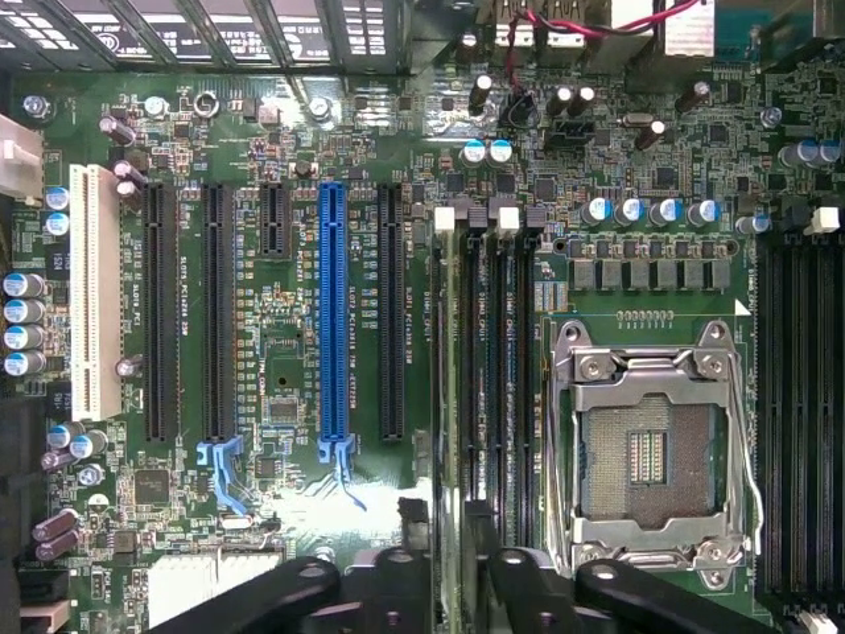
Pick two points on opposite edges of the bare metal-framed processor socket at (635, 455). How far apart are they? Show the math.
Physical size ≈ 7.7 cm
Opposite edges: (547, 455), (749, 455)
Apparent size = 749 − 547 = 202 px
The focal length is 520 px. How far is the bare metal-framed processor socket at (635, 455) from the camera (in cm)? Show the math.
Depth = focal length × physical size / apparent size = 520 × 7.7 / 202 = 19.8 cm
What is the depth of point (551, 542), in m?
0.195
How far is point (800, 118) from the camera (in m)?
0.200
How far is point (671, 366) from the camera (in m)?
0.193
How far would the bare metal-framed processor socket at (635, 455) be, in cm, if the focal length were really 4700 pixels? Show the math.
Depth = focal length × physical size / apparent size = 4700 × 7.7 / 202 = 179.2 cm
